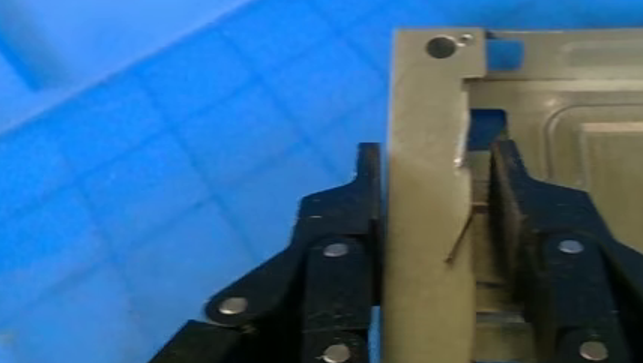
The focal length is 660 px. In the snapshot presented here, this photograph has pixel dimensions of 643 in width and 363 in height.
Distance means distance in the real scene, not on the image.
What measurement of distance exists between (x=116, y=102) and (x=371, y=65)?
9.7cm

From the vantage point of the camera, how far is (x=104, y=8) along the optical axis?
24.0 cm

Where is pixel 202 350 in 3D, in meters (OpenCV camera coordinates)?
(-0.017, 0.025, 0.099)

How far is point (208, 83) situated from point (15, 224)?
3.17 inches

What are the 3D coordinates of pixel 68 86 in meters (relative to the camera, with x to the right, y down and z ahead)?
(-0.094, -0.036, 0.256)

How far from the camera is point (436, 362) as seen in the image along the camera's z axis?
0.422 ft

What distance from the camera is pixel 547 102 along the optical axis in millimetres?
194

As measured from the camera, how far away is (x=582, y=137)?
18.8cm

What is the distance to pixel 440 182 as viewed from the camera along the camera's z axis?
0.494 feet

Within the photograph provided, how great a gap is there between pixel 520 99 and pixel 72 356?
153 mm

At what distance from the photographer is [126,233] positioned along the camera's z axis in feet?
0.723

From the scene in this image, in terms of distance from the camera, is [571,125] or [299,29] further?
[299,29]

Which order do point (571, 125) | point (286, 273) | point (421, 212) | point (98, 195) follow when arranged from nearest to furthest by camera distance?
1. point (286, 273)
2. point (421, 212)
3. point (571, 125)
4. point (98, 195)

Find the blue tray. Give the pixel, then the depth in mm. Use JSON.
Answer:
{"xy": [56, 156], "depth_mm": 245}

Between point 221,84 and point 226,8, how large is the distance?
1.51 inches

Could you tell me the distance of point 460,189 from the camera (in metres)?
0.148

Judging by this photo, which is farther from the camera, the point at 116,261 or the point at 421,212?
the point at 116,261

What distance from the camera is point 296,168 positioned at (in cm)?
22.1
